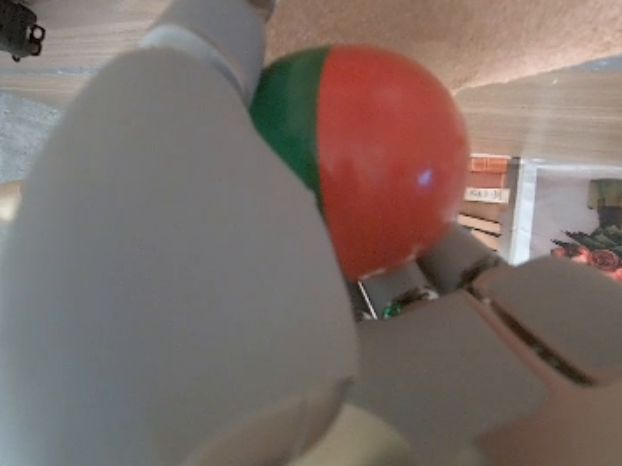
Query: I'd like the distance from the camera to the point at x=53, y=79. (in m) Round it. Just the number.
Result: 0.52
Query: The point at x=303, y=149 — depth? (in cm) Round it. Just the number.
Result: 9
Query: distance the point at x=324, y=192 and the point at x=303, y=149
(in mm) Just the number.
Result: 10
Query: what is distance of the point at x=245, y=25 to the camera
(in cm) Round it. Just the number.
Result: 9
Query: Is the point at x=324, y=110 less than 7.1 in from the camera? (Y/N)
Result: Y
